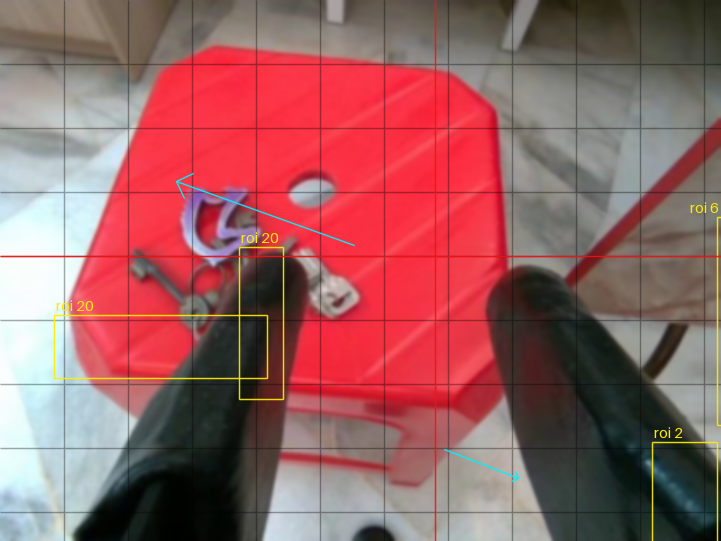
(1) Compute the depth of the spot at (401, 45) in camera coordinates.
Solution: 101.0 centimetres.
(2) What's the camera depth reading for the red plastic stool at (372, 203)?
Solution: 30.5 centimetres.
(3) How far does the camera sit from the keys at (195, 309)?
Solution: 25.7 centimetres.
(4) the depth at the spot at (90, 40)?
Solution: 84.6 centimetres.
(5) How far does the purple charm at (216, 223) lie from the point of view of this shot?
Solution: 28.6 centimetres.
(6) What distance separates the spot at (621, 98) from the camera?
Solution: 96.6 centimetres.
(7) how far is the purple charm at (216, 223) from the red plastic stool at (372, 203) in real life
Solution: 10.1 centimetres.
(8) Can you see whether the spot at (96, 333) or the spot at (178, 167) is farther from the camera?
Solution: The spot at (178, 167).
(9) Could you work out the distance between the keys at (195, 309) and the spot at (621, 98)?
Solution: 103.6 centimetres.
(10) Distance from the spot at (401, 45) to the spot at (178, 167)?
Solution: 84.6 centimetres.
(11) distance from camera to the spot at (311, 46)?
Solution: 99.7 centimetres.
